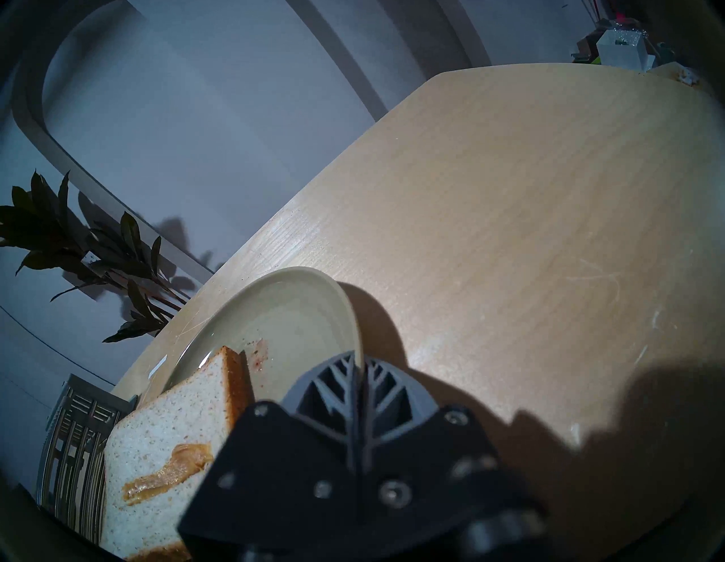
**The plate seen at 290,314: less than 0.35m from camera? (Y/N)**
Y

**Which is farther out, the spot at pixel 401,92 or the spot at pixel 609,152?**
the spot at pixel 401,92

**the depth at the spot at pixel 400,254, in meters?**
0.166m

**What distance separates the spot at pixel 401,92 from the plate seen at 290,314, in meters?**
1.775m

